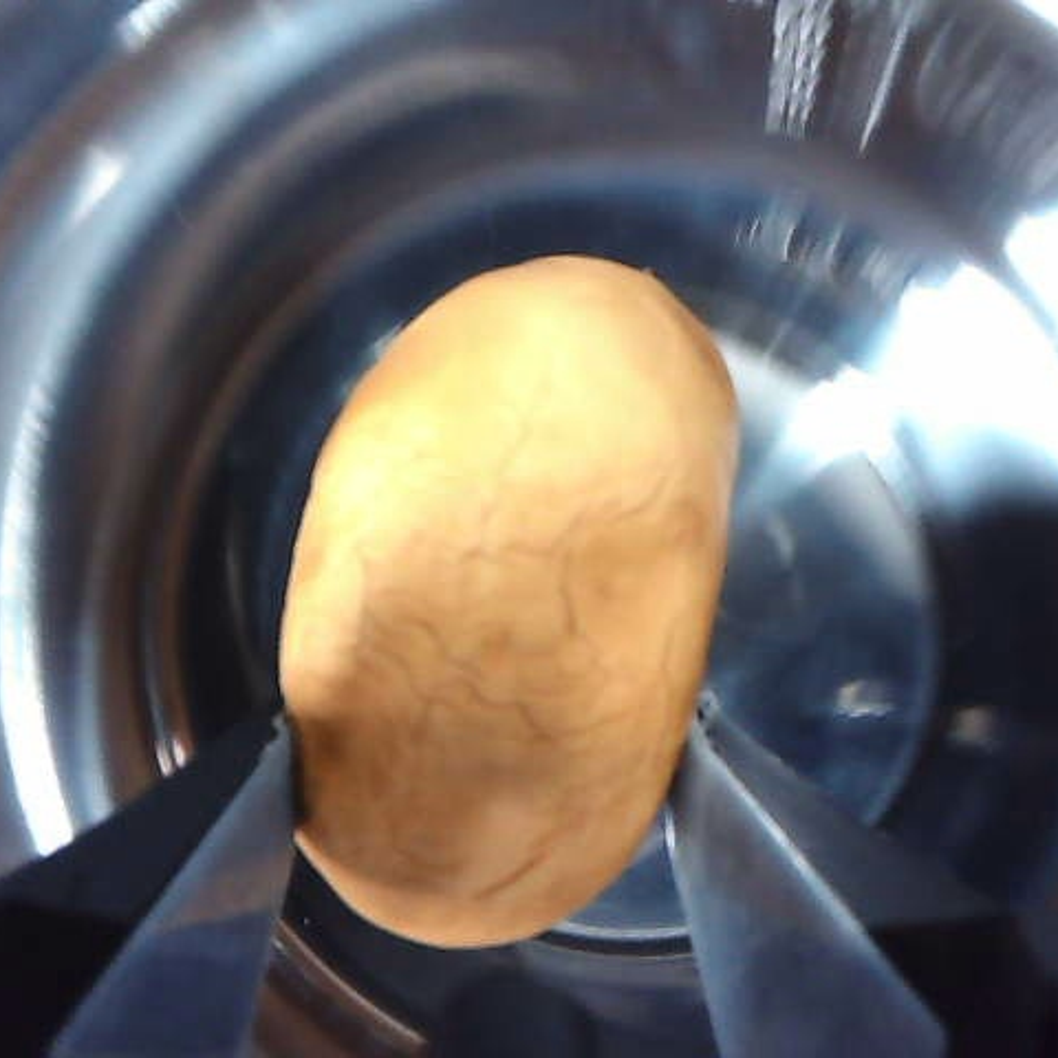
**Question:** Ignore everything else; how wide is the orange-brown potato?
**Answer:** 5.0 cm

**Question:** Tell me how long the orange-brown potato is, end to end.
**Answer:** 8.3 cm

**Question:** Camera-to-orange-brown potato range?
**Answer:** 10.8 cm

